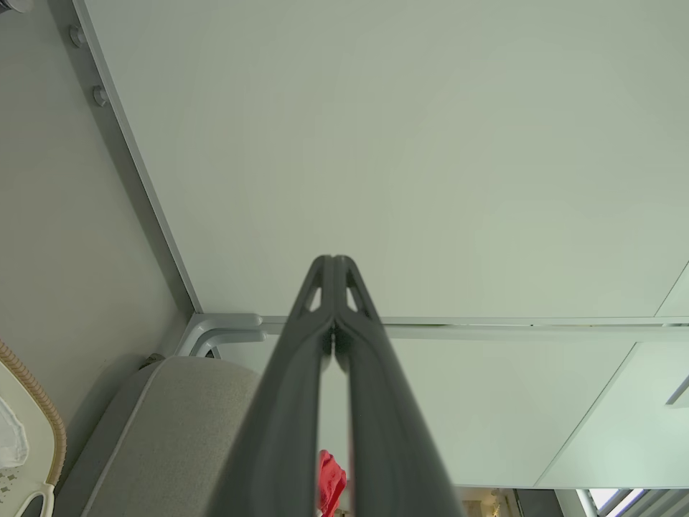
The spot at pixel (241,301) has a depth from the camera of 86.8 centimeters.
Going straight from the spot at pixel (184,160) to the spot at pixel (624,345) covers 106.3 centimeters.
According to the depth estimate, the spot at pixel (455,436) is 112.1 centimeters from the camera.
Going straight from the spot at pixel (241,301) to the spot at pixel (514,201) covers 64.7 centimeters.
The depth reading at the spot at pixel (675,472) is 118.3 centimeters.
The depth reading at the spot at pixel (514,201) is 66.8 centimeters.
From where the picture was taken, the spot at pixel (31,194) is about 48.8 centimeters away.
